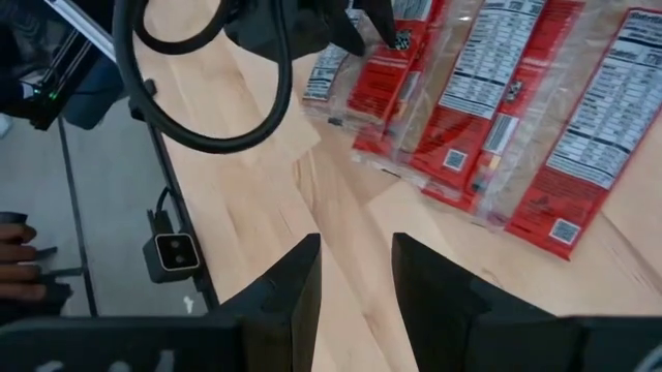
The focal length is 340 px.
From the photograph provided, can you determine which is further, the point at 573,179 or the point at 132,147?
the point at 132,147

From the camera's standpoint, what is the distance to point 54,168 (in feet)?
7.485

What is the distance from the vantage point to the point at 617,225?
203 mm

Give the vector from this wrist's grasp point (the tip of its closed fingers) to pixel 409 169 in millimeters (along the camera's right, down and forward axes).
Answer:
(55, -32, 155)

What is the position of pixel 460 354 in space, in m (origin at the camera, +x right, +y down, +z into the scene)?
(0.026, 0.032, 0.063)

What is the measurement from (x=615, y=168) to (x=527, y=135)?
5.3 cm

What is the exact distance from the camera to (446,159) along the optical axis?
247 mm

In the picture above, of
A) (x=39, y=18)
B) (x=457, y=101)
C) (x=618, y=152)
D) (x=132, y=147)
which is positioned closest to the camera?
(x=618, y=152)

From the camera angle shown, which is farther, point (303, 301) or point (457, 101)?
point (457, 101)

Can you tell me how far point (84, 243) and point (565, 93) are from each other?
2422 mm

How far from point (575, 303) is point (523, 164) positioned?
9.3 cm

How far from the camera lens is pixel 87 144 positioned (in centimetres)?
212.0

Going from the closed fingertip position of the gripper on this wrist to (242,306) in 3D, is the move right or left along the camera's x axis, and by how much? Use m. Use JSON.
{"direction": "left", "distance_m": 0.026}

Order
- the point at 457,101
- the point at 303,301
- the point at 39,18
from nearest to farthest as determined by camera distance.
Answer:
the point at 303,301 → the point at 457,101 → the point at 39,18

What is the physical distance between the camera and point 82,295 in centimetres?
191.5

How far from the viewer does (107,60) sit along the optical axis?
0.548 meters

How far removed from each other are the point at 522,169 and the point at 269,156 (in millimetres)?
230

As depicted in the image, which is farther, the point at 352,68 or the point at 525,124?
the point at 352,68

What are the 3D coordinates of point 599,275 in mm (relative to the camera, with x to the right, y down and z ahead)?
(168, 54, 204)

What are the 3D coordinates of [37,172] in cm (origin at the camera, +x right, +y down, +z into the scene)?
(-211.1, -11.4, 241.1)

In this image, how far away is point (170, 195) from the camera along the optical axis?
41.9cm

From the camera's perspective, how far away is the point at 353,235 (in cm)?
29.0

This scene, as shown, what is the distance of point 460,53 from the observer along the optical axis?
0.249 m

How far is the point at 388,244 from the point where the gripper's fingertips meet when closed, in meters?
0.171

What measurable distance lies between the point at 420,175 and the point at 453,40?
105mm

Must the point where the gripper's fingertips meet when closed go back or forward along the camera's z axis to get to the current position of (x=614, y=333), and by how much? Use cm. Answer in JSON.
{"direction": "back", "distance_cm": 7.5}

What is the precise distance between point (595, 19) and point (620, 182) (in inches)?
4.30
